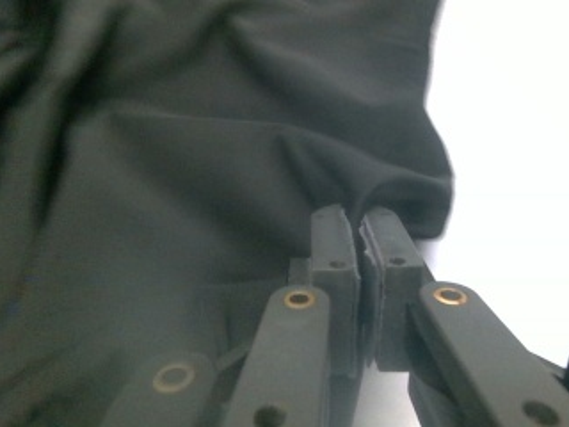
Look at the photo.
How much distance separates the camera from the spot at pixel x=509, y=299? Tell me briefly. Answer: Around 12.5 cm.
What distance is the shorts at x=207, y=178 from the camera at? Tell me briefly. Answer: It's roughly 16.3 cm from the lens.
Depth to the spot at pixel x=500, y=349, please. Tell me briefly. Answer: I'd say 5.5 cm.
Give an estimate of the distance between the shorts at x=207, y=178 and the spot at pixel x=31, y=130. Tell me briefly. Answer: Estimated: 9.4 cm.
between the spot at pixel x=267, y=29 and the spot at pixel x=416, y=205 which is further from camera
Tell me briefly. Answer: The spot at pixel x=267, y=29 is further.
